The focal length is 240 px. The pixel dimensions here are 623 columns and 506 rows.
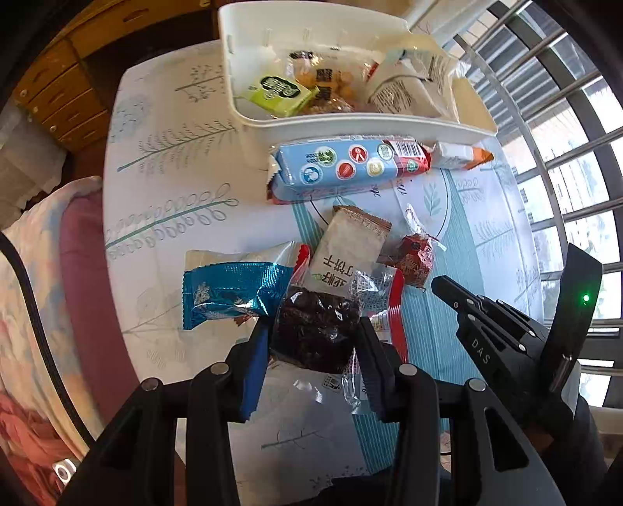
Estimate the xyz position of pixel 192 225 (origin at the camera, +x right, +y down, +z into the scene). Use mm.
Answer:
(-109, -36, 203)

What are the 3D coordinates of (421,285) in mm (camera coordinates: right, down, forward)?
(115, 22, 229)

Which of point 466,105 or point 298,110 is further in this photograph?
point 466,105

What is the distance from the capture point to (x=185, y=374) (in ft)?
0.61

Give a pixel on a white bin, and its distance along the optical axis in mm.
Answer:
(351, 125), 161 mm

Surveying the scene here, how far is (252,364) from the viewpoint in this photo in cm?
7.8

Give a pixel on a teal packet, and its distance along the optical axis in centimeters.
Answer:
[230,292], 10.4 centimeters

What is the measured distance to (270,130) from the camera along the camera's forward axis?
0.14 meters

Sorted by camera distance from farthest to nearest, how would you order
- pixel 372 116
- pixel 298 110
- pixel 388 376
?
pixel 298 110, pixel 372 116, pixel 388 376

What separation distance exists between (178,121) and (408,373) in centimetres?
30.3

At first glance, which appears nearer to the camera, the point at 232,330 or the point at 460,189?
the point at 232,330

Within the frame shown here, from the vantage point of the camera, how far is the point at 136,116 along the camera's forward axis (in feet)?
0.64

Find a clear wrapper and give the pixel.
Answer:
(315, 335)

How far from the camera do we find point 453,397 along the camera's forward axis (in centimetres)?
6.2

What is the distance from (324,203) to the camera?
0.23 m

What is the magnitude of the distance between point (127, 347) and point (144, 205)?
5.66 inches

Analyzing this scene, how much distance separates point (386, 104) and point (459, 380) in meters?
0.34

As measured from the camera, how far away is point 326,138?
17.1 centimetres

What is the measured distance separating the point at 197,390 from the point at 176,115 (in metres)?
0.28

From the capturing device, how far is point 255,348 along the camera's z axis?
8.6 cm
